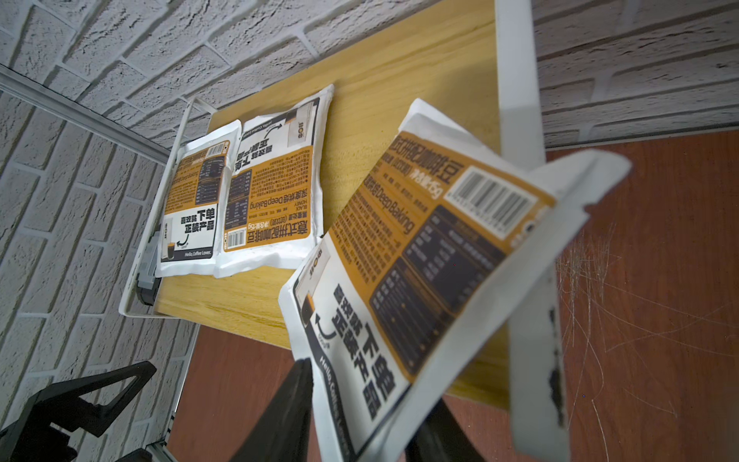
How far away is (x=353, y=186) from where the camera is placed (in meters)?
0.149

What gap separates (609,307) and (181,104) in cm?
75.7

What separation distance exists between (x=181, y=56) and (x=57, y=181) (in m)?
0.469

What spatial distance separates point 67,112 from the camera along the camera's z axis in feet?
1.892

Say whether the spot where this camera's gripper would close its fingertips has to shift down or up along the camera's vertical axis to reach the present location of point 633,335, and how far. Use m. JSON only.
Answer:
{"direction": "down", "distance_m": 0.069}

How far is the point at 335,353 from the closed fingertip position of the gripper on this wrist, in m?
0.012

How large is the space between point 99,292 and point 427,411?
873mm

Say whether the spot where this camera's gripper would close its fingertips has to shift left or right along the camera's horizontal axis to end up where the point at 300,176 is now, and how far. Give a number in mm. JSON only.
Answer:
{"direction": "left", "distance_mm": 36}

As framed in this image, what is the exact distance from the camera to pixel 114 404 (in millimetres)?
265

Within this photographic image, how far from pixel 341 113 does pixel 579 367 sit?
0.395m

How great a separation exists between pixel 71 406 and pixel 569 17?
58.8 cm

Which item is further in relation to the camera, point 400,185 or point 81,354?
point 81,354

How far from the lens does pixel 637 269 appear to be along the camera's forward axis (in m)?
0.316

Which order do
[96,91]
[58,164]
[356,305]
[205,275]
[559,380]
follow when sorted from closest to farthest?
[559,380]
[356,305]
[205,275]
[96,91]
[58,164]

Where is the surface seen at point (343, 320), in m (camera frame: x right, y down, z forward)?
(-0.005, 0.032, 0.096)

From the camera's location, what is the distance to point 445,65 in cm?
14.7

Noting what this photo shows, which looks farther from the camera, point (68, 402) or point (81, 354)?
point (81, 354)

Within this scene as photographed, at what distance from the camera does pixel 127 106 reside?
0.554m

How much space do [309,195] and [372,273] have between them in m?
0.077

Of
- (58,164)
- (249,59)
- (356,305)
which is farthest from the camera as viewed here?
(58,164)

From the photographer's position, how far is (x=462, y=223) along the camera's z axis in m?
0.074

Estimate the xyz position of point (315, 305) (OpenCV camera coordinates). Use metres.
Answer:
(-0.018, 0.032, 0.113)

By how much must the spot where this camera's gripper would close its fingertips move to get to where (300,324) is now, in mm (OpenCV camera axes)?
(-26, -10, 21)

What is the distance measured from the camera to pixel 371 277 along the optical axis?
0.305 feet

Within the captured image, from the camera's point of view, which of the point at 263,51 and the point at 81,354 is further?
the point at 81,354

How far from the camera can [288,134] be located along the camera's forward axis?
0.183 m

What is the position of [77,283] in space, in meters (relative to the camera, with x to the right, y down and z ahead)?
(-0.653, 0.126, 0.603)
